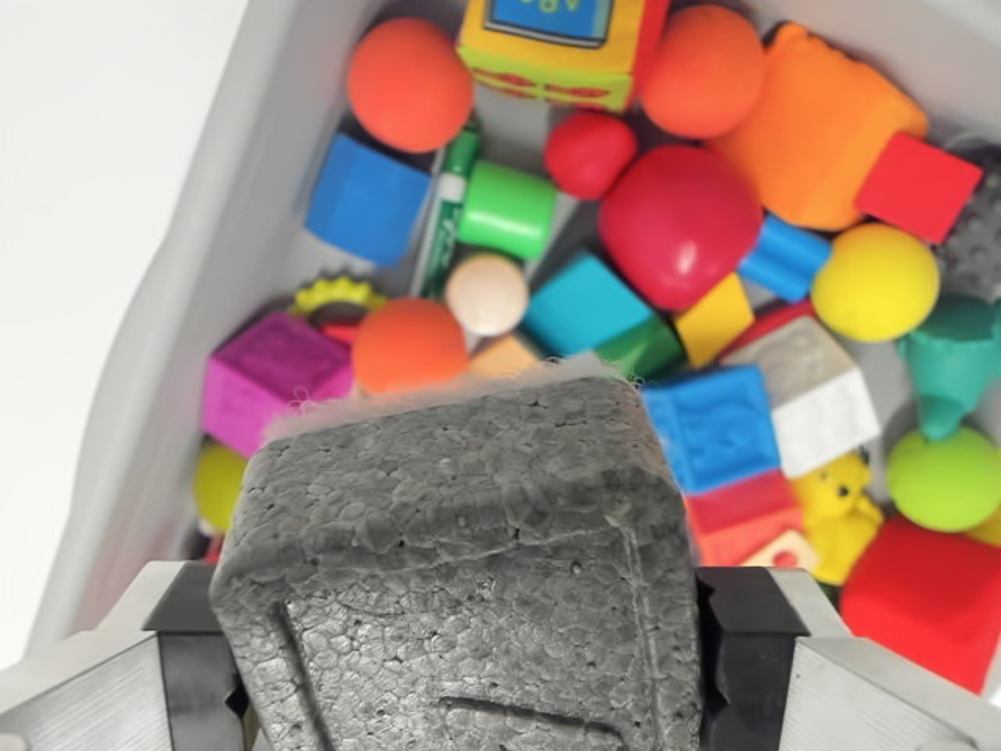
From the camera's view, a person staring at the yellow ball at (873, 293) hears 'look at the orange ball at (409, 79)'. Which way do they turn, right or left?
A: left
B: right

A

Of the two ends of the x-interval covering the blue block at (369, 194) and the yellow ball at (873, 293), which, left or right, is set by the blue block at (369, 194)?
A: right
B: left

B

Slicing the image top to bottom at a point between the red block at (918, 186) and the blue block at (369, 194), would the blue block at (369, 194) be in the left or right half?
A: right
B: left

B

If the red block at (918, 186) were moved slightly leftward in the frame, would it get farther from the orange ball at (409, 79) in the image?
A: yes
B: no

B

